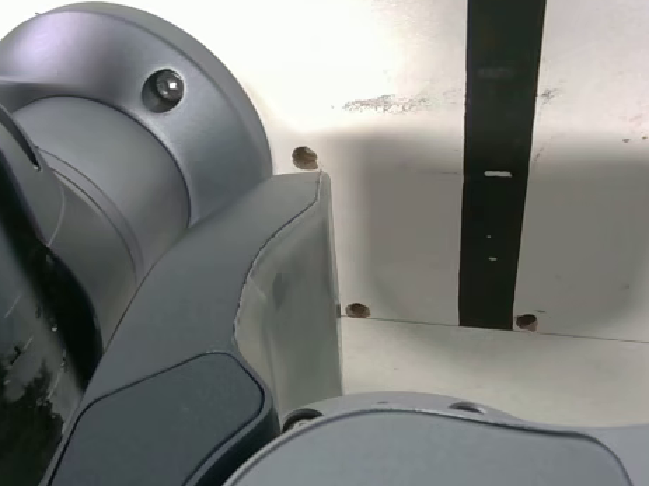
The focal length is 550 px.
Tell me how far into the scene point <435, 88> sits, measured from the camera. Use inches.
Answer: About 6.3 inches.
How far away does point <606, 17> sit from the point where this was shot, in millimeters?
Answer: 140 millimeters.
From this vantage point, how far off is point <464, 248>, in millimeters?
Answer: Somewhere near 193 millimeters.
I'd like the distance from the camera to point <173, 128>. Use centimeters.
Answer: It's 16.5 centimeters away.
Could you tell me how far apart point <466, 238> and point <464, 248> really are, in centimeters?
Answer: Looks like 0.4 centimeters.
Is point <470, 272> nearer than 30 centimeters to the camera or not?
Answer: Yes.
